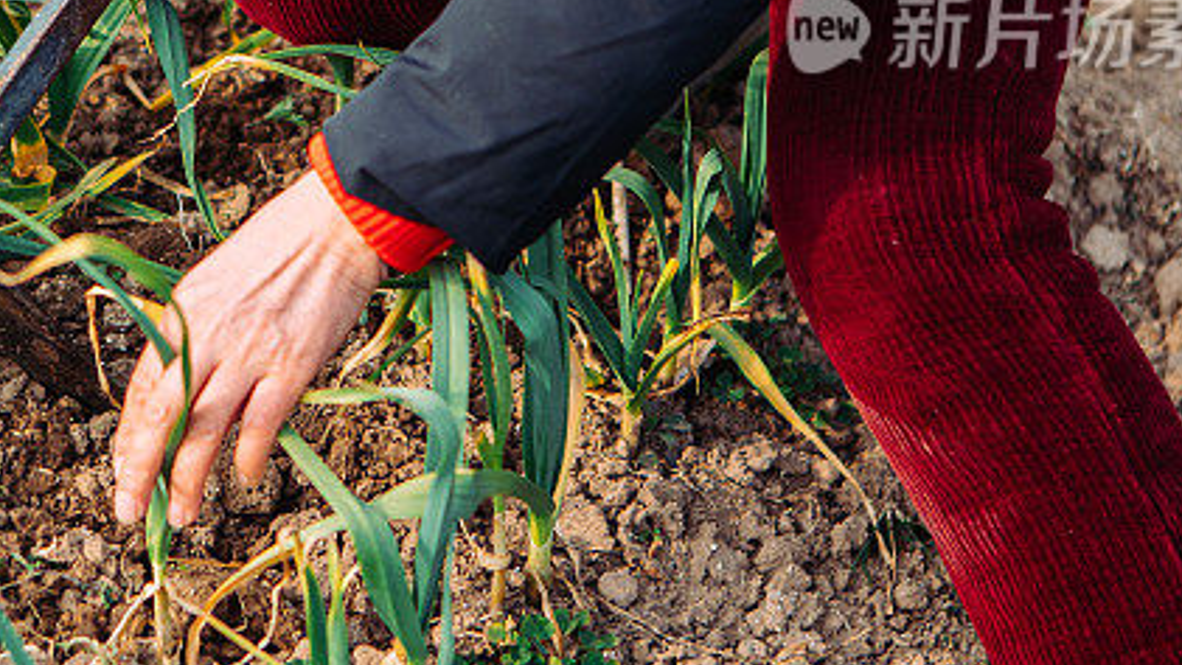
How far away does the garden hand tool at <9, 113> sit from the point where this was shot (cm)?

That's 141 cm.

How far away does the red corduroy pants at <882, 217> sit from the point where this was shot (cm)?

That's 133 cm.

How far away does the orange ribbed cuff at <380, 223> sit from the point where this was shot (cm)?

That's 126 cm.

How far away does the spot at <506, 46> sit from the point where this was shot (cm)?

That's 123 cm.

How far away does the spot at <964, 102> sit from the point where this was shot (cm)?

That's 134 cm.

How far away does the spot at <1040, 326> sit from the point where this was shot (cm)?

That's 130 cm.

